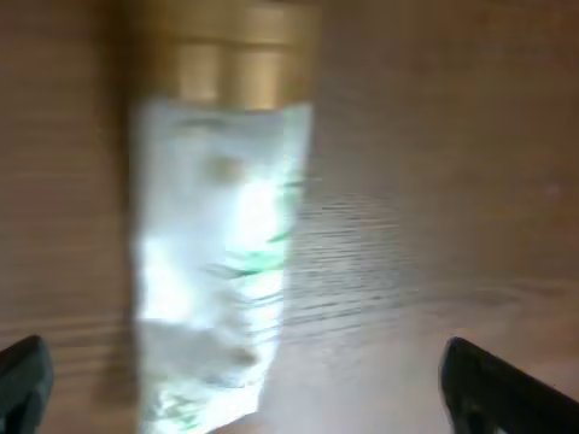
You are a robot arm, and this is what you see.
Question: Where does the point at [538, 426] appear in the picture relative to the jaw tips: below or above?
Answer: In the picture, the point at [538, 426] is below the jaw tips.

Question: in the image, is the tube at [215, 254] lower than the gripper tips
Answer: No.

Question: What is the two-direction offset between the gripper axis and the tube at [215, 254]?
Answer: The gripper should go 1.3 centimetres left and 2.1 centimetres down.

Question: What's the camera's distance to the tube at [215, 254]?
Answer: Roughly 18.2 centimetres from the viewpoint.

